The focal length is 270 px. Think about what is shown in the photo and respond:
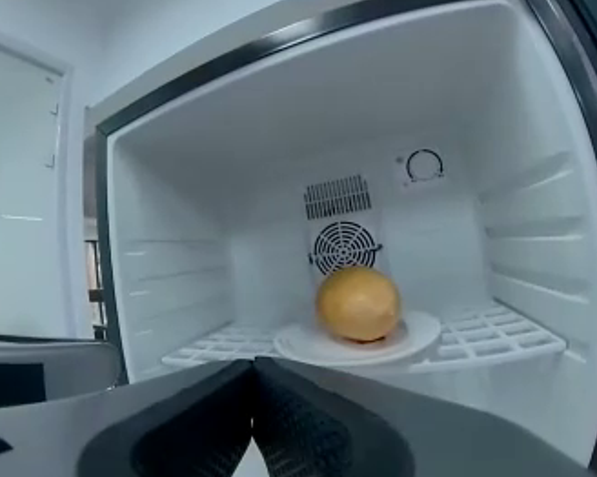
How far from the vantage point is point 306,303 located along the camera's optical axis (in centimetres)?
40.1

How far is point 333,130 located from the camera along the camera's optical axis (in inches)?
12.31

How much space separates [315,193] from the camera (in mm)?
392

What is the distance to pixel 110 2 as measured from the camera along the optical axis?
128.0 centimetres

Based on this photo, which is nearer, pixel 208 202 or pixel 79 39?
pixel 208 202

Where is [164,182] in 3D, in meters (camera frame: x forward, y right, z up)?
(0.298, -0.158, 0.066)

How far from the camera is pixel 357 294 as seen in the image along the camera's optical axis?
0.774ft

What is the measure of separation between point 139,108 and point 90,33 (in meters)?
2.157

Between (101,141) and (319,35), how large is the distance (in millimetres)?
238

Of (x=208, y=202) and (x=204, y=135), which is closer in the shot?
(x=204, y=135)

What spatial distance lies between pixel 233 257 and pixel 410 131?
0.318 metres

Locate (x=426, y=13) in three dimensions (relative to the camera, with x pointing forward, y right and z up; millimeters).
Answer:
(152, 95, 154)

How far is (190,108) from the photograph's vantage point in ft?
0.722

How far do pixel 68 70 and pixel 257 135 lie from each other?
1.853 m

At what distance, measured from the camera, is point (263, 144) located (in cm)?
32.2

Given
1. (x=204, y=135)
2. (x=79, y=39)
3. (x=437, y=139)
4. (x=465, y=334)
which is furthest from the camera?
(x=79, y=39)

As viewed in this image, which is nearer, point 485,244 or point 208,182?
point 485,244

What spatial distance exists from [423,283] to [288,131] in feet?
0.850

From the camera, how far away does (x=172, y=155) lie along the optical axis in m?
0.291

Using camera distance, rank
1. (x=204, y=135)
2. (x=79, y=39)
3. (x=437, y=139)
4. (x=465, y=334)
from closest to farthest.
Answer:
(x=465, y=334)
(x=204, y=135)
(x=437, y=139)
(x=79, y=39)

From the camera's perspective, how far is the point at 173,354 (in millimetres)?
271

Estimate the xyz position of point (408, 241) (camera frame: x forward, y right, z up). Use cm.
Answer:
(36.1, 14.7, -0.4)

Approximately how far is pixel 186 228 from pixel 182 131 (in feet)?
0.411
